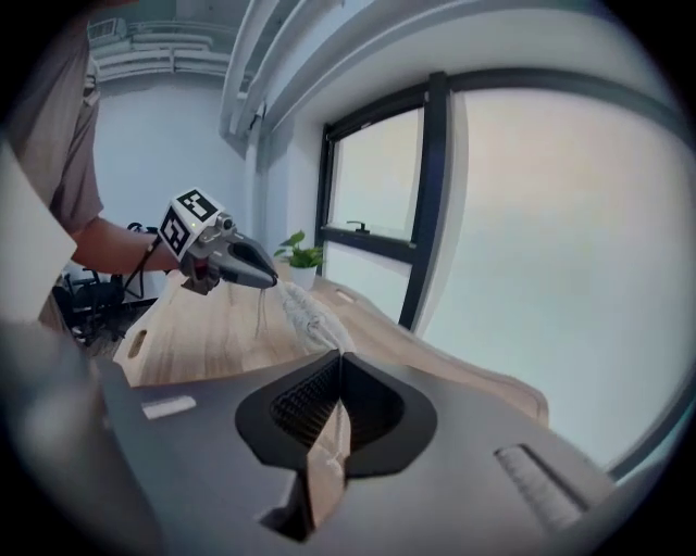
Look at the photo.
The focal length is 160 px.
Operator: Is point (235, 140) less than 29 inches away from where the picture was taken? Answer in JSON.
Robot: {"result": false}
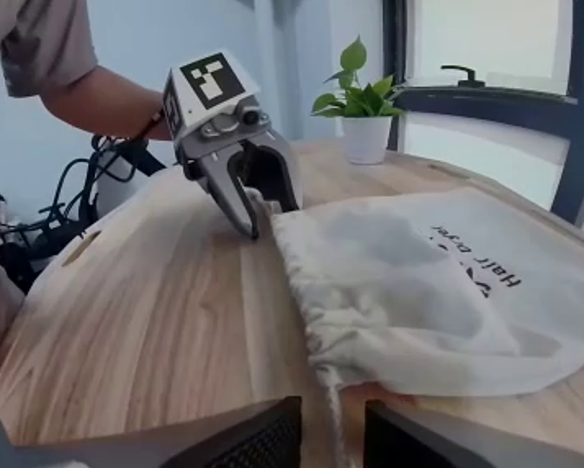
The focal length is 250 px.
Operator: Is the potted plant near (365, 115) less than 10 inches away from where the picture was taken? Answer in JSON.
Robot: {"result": false}
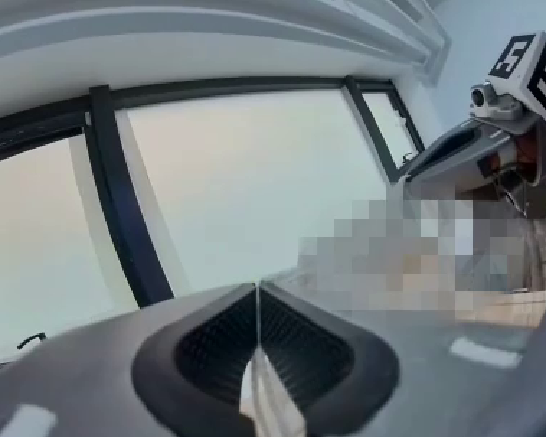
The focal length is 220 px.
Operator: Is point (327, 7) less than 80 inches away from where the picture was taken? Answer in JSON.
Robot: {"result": true}
